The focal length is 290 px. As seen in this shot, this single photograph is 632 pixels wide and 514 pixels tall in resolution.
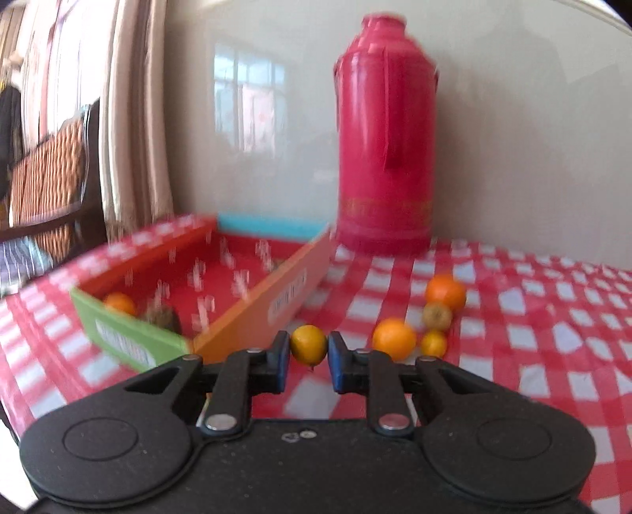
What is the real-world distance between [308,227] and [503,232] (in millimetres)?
351

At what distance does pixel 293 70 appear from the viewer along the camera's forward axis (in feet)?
1.543

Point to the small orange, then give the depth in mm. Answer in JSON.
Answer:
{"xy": [309, 344], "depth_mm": 122}

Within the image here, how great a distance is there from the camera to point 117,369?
0.186 metres

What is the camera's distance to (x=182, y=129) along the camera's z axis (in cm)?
61.5

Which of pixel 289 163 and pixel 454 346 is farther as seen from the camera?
pixel 289 163

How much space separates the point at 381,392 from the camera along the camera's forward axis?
6.9 cm

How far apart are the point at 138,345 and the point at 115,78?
66.8 cm

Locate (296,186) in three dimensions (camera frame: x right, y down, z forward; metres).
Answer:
(-0.024, -0.159, 0.558)

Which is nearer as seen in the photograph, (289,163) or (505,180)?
(505,180)

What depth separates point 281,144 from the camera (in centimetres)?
53.8

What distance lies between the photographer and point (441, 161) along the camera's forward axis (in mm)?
436

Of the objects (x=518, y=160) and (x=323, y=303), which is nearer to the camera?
(x=323, y=303)

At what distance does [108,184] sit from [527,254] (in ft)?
2.914

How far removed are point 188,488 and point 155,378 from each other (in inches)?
1.81

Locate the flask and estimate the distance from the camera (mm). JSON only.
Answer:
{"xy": [385, 157], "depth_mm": 322}

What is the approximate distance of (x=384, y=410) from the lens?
6.1cm

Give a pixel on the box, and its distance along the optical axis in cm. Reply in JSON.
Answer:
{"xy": [252, 312], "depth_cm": 18.8}

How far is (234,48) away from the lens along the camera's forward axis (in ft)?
1.610

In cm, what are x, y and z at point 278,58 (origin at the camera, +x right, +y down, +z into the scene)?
(-5.9, -41.3, 47.0)
